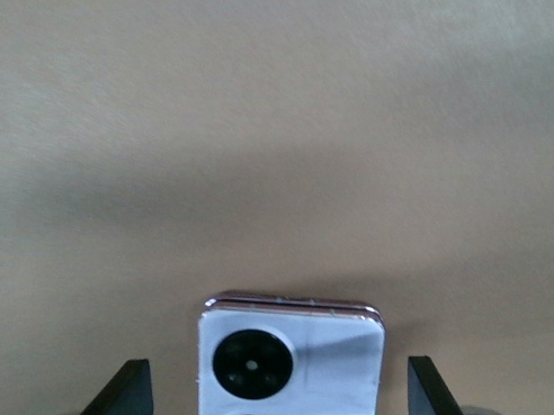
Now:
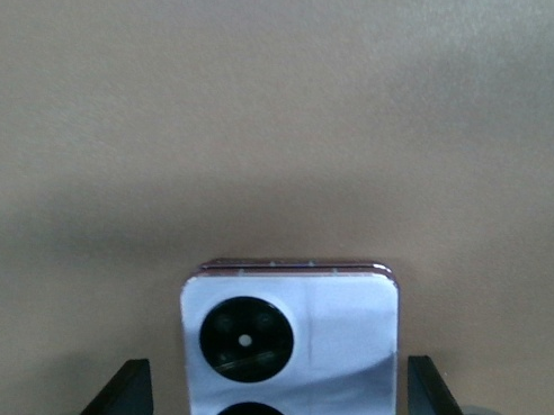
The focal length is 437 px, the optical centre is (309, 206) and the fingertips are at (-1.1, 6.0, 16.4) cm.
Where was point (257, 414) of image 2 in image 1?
out of view
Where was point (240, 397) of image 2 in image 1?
[242, 411]
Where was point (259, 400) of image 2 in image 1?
[258, 414]
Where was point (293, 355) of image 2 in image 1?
[291, 379]
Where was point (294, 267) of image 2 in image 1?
[297, 304]
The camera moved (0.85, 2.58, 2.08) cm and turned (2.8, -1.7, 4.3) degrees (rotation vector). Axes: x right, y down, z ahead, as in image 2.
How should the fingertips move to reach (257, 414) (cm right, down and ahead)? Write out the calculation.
In image 1: out of view, so can't triangulate
Depth ≈ 14.5 cm
Right of the camera = (x - centre x) × depth / focal length = (257 - 309) × 14.5 / 437 = -1.7 cm
Down from the camera = (y - centre y) × depth / focal length = (414 - 206) × 14.5 / 437 = 6.9 cm
From the fingertips = (right, down, depth) - fingertips = (-1.7, 6.9, 14.5) - (-1.1, 6.0, 16.4) = (-0.6, 0.9, -1.9) cm
Would closing now pinch that exact spot? yes
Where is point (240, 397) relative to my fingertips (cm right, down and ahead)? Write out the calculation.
In image 1: (242, 411)
Lens distortion: small
Without the rotation = (242, 411) rotated by (-2.8, 1.7, -4.3) degrees = (270, 441)
Parallax in y = 441 - 397 = 44 px
Pixels from centre = 441 - 206 = 235 px
Depth = (focal length × move down - pixels from centre × move ahead) / parallax = (437 × 2.58 - 235 × 2.08) / 44 = (1127.46 - 488.8) / 44 = 638.66 / 44 = 14.5 cm
Right of the camera = (x - centre x) × depth / focal length = (240 - 309) × 14.5 / 437 = -2.3 cm
Down from the camera = (y - centre y) × depth / focal length = (397 - 206) × 14.5 / 437 = 6.3 cm
From the fingertips = (right, down, depth) - fingertips = (-2.3, 6.3, 14.5) - (-1.1, 6.0, 16.4) = (-1.2, 0.3, -1.9) cm
Would closing now pinch that exact spot? yes
